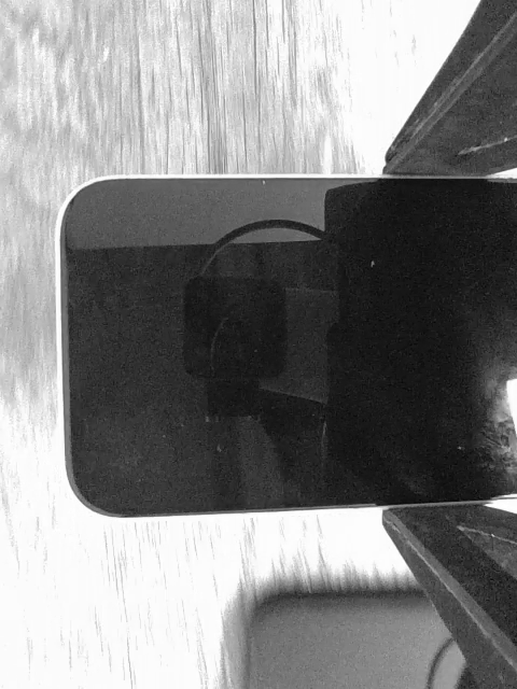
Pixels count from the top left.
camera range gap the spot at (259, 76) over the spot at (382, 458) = 4.4 cm
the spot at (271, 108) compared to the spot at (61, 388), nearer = the spot at (61, 388)
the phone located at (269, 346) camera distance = 8.8 cm
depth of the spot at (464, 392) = 8.8 cm
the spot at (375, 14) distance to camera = 13.2 cm
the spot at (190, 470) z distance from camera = 8.6 cm
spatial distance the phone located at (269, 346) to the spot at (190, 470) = 3.1 cm
